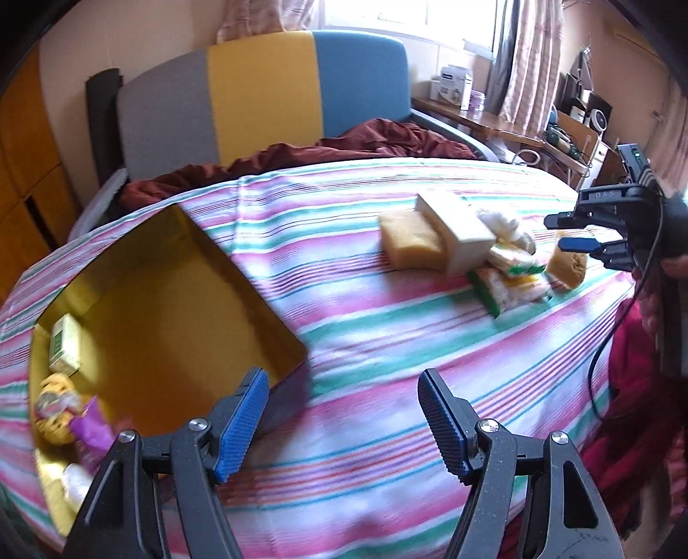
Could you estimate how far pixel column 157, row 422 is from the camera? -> Around 16.2 centimetres
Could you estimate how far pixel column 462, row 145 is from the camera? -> Around 62.7 centimetres
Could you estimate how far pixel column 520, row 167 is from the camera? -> Around 54.6 centimetres
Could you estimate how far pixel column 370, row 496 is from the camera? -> Around 13.9 centimetres
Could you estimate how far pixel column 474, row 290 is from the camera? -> Around 25.2 centimetres
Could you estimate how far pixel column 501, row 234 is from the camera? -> Around 25.3 centimetres
